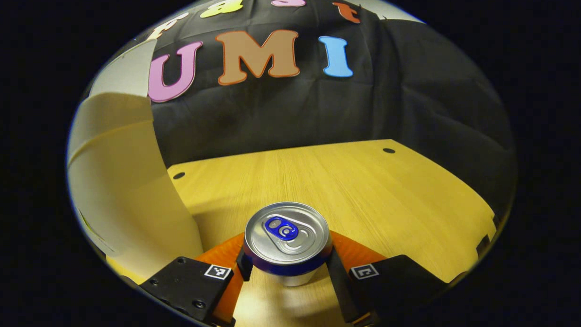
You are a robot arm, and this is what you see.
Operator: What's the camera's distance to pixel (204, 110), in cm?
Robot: approx. 50.2 cm
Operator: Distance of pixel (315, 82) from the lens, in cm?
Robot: approx. 53.7 cm
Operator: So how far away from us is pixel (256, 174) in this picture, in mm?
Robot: approx. 441 mm
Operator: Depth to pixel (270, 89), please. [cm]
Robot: approx. 52.7 cm
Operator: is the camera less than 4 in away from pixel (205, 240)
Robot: no
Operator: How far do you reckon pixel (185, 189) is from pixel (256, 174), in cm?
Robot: approx. 23.8 cm
